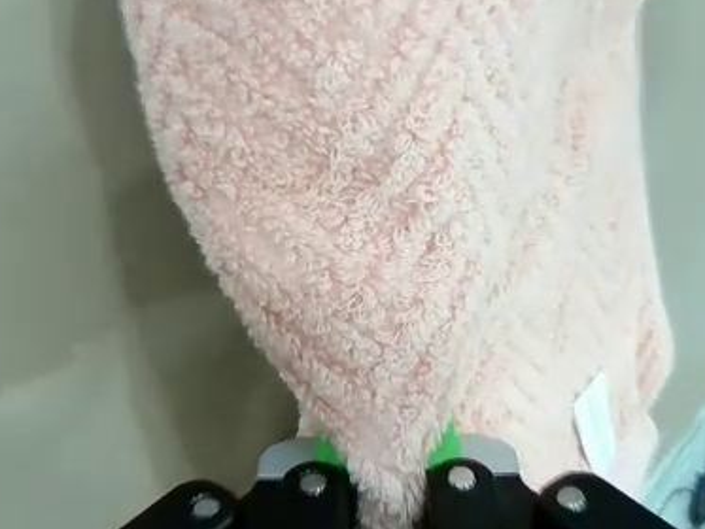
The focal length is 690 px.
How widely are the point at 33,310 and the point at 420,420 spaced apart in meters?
0.100

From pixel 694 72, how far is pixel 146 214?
0.354 m

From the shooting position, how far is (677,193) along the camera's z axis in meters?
0.383

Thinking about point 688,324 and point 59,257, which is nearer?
point 59,257

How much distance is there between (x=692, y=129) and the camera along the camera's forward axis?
1.265ft

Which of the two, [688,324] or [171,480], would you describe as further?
[688,324]

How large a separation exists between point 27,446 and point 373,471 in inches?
3.85

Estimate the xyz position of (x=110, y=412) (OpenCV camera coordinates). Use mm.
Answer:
(-66, 41, 176)

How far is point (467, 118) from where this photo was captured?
11.5cm

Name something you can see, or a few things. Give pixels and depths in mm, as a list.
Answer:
- towel [395,165]: 111 mm

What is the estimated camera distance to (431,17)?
10.9 centimetres

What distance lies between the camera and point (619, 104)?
0.693ft

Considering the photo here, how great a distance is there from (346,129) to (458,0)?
3.0 cm

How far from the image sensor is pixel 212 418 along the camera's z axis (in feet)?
0.649

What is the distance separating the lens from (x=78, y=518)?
17.3 cm

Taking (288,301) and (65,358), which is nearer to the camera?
(288,301)

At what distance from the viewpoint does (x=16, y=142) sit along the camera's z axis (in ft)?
0.487

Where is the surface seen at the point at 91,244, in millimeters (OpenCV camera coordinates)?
(-66, -4, 166)
